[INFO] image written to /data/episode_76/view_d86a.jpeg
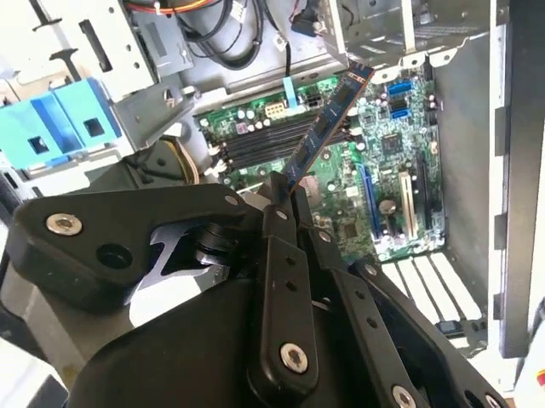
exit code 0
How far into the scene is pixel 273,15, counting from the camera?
About 32.3 centimeters from the camera.
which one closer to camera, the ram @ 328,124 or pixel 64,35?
Looks like the ram @ 328,124.
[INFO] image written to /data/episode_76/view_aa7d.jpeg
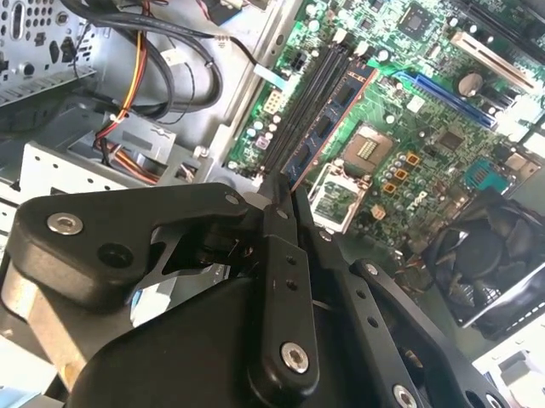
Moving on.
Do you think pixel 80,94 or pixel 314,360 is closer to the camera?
Pixel 314,360, I think.
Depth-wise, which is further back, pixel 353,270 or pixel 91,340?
Probably pixel 353,270.
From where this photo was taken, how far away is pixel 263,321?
The camera is 6.7 centimeters from pixel 263,321.
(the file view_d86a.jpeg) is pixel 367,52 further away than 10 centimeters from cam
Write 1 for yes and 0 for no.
1
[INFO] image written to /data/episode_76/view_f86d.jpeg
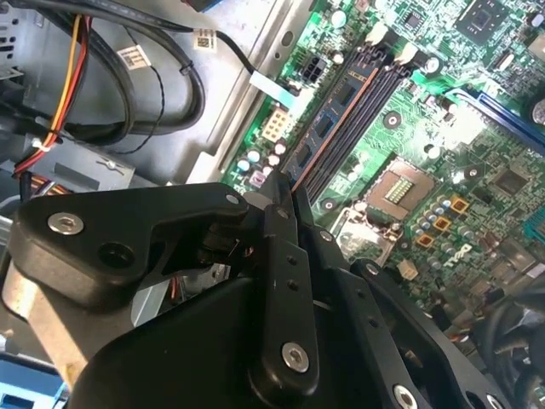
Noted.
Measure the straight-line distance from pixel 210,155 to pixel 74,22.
I'd say 11.1 centimeters.
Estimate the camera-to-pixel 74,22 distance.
It's roughly 17.6 centimeters from the lens.
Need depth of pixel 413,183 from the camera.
Depth: 24.6 centimeters.
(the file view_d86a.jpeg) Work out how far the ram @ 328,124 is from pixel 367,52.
Roughly 15.9 centimeters.
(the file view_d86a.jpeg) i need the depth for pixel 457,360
About 8.8 centimeters.
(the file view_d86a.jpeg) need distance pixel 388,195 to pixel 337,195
6.0 centimeters
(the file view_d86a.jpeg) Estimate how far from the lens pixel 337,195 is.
It's roughly 40.3 centimeters from the lens.
